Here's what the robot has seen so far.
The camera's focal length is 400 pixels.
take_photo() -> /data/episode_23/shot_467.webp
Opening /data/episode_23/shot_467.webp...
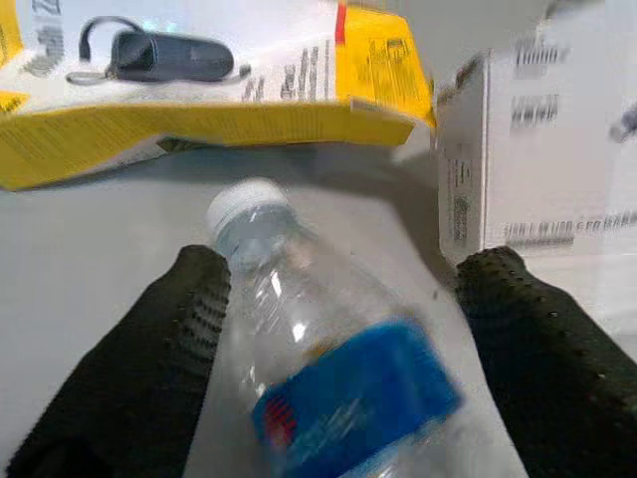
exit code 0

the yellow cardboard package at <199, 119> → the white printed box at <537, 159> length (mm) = 117
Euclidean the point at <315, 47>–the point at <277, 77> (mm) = 26
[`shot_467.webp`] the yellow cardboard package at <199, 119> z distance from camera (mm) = 153
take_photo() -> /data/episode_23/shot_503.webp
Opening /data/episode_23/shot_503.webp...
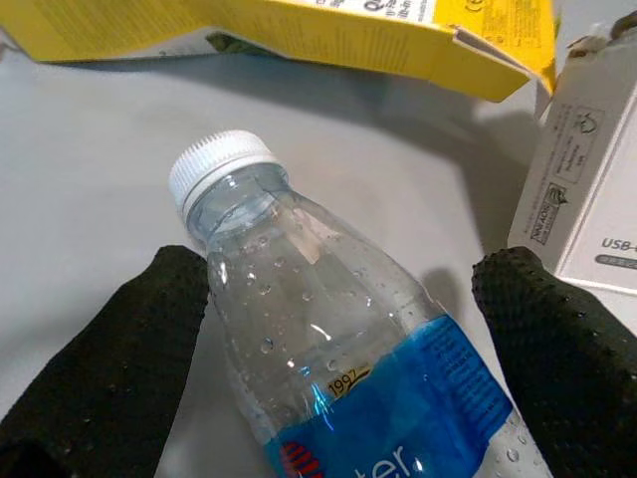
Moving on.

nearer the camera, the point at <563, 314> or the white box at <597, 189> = point at <563, 314>
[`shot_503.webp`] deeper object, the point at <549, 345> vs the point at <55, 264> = point at <55, 264>
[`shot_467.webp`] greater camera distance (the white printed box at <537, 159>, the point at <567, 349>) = white printed box at <537, 159>
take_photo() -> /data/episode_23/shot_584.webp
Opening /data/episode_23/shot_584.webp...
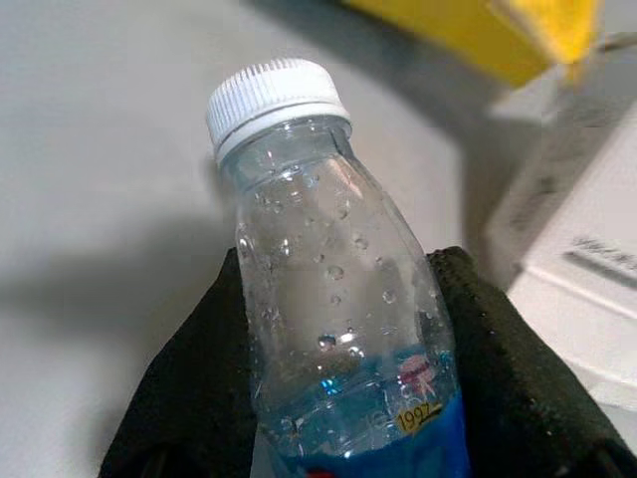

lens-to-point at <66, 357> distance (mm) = 92
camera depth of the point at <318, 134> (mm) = 82
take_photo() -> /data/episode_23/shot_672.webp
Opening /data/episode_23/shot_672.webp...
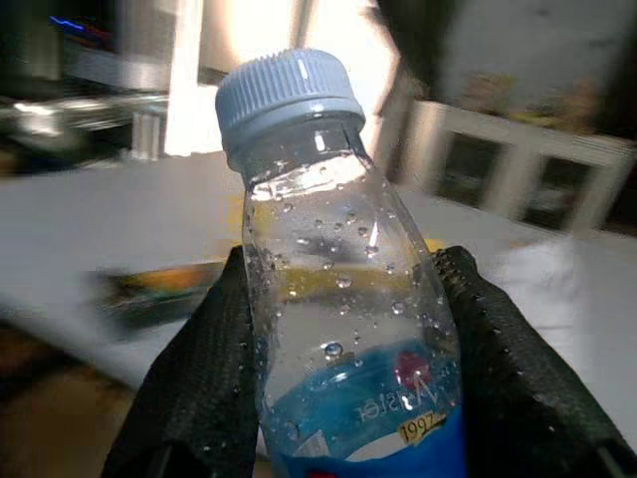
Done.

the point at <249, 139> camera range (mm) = 75
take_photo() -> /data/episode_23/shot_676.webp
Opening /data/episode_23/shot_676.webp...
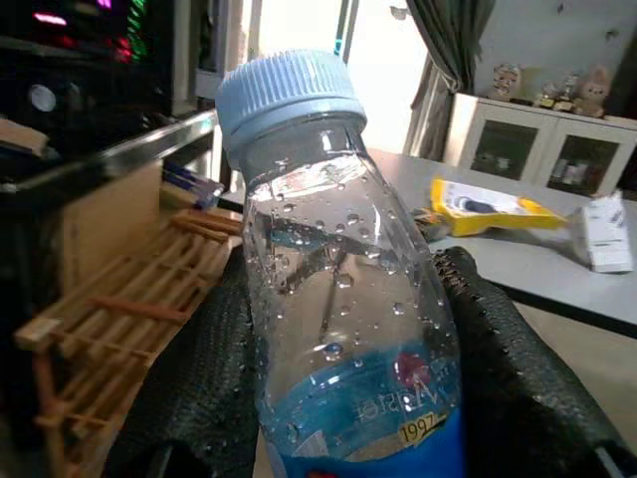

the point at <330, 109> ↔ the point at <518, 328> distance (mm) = 49
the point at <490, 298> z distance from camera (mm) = 71
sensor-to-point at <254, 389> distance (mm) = 66
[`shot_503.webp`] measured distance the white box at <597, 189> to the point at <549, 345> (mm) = 47
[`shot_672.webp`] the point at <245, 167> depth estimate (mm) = 81
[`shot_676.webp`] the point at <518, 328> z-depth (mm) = 64
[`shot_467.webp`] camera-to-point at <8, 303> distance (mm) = 134
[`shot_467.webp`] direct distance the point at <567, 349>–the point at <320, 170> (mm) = 139
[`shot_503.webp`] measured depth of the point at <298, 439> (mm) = 79
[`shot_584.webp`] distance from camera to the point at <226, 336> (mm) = 69
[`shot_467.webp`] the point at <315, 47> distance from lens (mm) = 179
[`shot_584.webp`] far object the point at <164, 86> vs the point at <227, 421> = point at <164, 86>
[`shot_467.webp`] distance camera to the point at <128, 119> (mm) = 147
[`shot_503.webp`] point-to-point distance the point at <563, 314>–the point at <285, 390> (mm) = 54
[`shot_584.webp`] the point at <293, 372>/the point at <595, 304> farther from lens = point at <595, 304>
